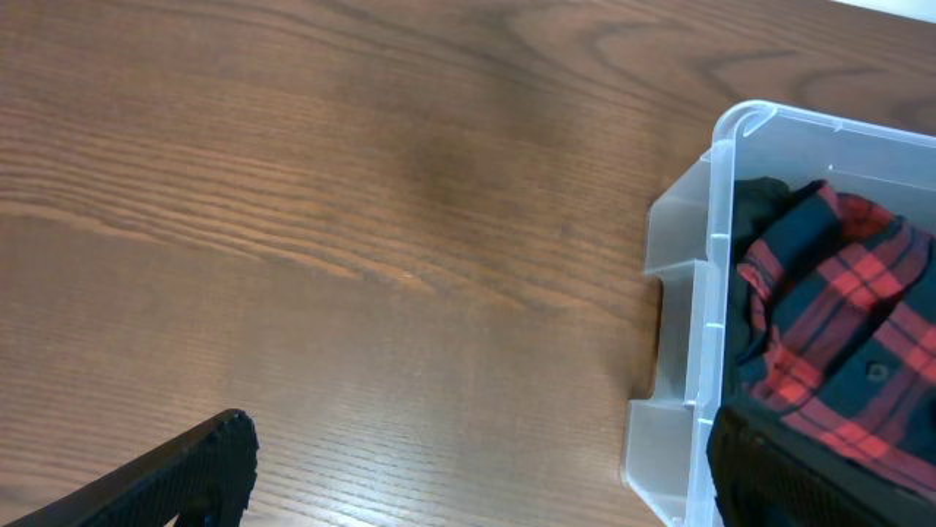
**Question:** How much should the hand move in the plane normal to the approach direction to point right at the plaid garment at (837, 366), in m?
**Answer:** right: 0.228 m and down: 0.113 m

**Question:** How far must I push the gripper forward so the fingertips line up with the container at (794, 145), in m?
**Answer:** 0.226 m

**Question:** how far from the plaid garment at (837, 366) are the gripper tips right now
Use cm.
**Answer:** 30.3 cm

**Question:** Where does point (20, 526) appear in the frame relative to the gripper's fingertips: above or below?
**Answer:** below

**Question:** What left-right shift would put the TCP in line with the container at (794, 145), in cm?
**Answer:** right: 20.2 cm

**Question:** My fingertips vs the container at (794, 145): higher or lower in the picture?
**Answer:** lower

